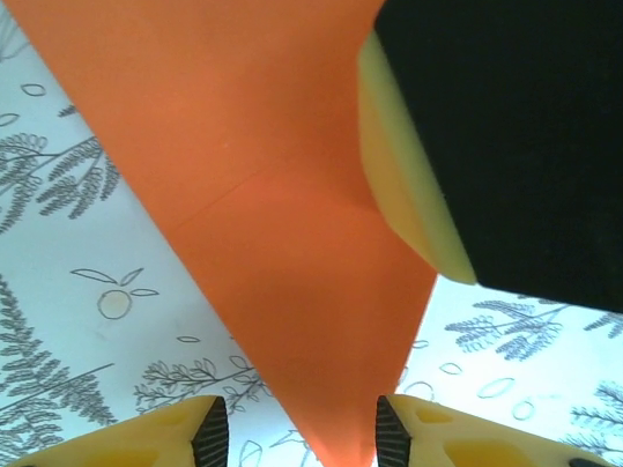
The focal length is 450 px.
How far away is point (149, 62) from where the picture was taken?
4.52 inches

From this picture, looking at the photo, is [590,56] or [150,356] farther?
[150,356]

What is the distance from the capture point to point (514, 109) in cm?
4.8

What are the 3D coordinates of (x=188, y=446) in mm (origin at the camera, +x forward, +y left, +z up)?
(68, 19, -33)

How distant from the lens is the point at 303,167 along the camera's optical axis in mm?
121

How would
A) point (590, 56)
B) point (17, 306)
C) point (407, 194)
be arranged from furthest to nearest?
point (17, 306) → point (407, 194) → point (590, 56)

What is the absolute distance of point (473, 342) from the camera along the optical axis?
0.423 ft

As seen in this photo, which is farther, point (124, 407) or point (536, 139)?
point (124, 407)

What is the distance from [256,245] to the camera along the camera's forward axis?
0.394 ft

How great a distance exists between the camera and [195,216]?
4.64 inches

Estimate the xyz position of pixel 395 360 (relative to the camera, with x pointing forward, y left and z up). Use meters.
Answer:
(0.126, -0.024, -0.035)

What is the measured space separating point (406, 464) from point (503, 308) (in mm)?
71

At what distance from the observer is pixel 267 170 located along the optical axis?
0.393ft

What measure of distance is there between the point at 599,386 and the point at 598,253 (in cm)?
11.3

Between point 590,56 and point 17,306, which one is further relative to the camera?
point 17,306

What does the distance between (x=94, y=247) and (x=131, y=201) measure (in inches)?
0.61

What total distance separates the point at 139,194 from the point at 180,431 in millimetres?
65

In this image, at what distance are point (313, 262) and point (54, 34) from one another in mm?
88

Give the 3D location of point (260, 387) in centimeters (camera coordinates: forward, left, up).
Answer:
(12.2, 1.4, -4.3)

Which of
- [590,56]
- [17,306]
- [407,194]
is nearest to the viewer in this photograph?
[590,56]

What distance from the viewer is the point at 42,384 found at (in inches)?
4.53

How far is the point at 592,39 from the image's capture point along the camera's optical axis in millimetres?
41

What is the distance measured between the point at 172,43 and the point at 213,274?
61 millimetres
